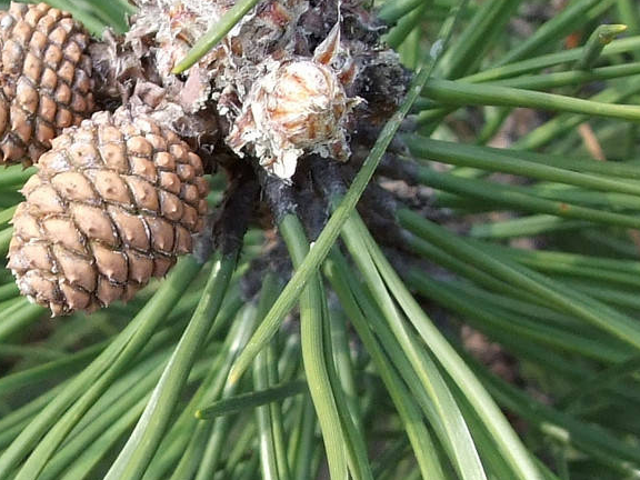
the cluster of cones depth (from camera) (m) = 0.241
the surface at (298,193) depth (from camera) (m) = 0.242
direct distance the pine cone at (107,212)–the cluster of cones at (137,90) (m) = 0.025
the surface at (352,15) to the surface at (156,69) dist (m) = 0.026
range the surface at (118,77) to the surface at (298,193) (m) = 0.027
